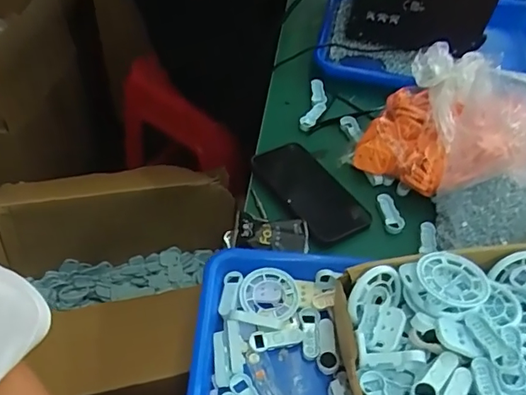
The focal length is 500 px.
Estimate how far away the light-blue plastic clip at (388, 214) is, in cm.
55.5
